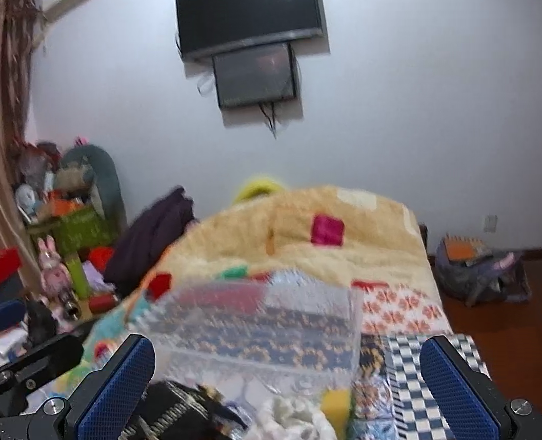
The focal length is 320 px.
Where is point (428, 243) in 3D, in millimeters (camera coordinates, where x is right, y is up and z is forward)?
(876, -114, 1610)

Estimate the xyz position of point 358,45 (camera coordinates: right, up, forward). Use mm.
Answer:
(413, 873, 1354)

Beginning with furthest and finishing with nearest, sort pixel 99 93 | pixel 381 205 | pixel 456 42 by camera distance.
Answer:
pixel 99 93, pixel 456 42, pixel 381 205

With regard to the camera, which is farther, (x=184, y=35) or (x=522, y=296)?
(x=184, y=35)

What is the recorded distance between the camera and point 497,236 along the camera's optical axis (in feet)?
4.93

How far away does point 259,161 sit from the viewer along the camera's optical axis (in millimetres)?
1656

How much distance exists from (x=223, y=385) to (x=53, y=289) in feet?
3.65

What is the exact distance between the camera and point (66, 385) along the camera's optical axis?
518 mm

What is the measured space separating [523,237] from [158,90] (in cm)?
229.7

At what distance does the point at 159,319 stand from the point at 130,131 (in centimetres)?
165.7

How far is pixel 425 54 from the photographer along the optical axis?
4.233 ft

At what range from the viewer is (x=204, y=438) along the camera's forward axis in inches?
8.14

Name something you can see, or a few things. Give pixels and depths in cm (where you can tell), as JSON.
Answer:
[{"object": "backpack", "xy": [480, 271], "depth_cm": 117.8}, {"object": "clear plastic box", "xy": [264, 327]}]

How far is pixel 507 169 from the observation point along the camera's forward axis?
4.499 feet

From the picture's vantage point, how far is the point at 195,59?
151.4 centimetres

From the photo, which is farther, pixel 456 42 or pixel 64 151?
pixel 64 151

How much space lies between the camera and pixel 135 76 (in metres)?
1.61

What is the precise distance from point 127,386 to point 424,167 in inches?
65.56
